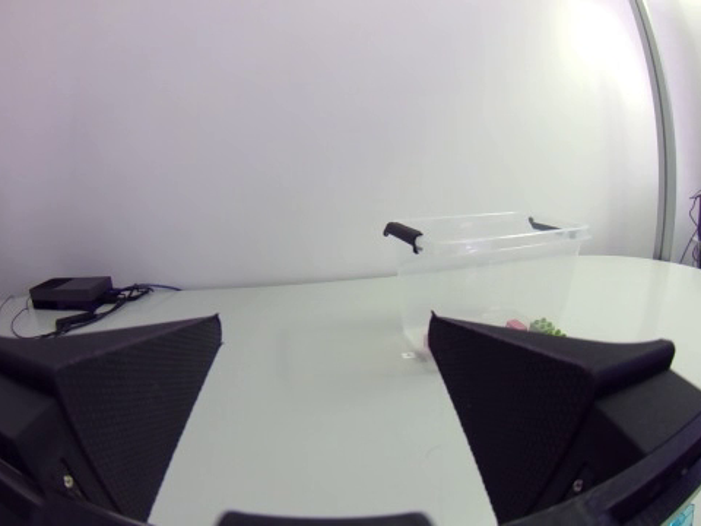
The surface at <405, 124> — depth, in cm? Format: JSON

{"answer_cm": 74.2}

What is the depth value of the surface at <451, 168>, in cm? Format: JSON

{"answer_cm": 78.7}

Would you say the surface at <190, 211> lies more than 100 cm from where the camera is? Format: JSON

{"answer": false}

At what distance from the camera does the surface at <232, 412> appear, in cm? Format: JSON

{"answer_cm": 34.3}

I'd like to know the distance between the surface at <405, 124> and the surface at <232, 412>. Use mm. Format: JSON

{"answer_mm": 700}

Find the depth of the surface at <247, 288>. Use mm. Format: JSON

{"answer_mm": 775}

